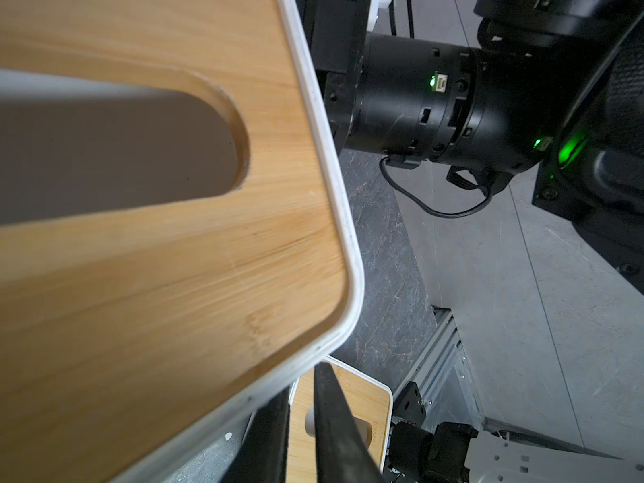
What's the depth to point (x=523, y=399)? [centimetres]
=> 63.4 cm.
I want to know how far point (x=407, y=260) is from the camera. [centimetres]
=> 58.2 cm.
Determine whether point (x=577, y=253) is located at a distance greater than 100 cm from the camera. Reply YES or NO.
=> NO.
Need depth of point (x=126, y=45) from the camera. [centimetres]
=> 5.8 cm.
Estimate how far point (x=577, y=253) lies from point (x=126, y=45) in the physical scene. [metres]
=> 0.635 m.
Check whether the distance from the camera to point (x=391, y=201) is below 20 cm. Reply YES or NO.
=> NO.
